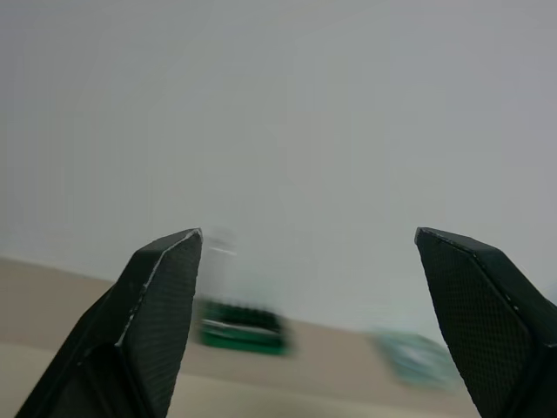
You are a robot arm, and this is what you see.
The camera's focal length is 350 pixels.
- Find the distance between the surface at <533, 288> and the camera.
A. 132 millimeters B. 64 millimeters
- B
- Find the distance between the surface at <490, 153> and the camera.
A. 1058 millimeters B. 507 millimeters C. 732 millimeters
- C
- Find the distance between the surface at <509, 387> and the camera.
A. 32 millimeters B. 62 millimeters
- B
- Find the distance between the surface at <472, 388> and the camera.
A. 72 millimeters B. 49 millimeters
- A
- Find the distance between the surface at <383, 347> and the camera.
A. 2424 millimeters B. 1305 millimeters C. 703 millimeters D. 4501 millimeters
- C
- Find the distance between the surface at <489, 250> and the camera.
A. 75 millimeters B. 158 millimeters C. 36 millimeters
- A
